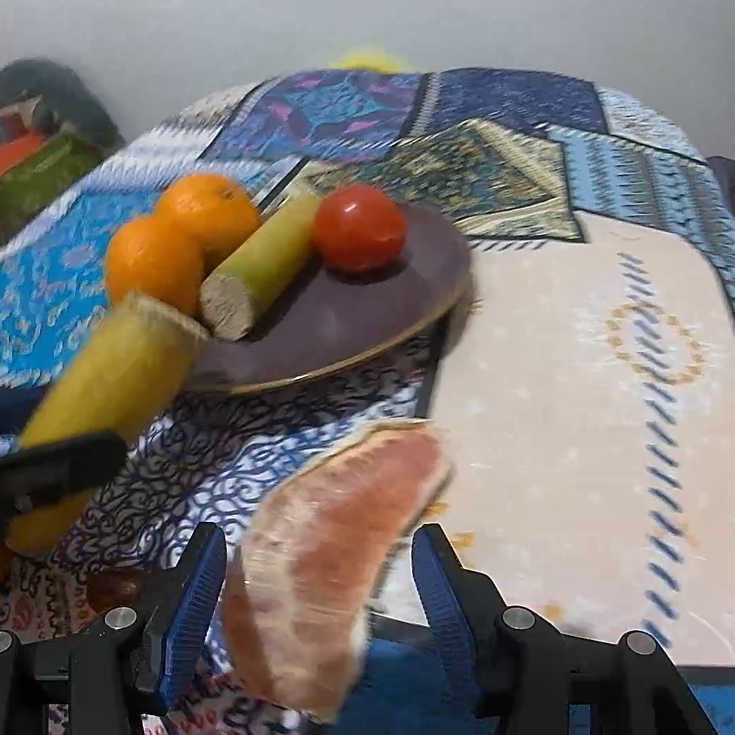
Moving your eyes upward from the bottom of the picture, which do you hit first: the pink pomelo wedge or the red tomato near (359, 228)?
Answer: the pink pomelo wedge
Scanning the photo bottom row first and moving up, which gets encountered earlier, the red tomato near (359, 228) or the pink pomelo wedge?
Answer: the pink pomelo wedge
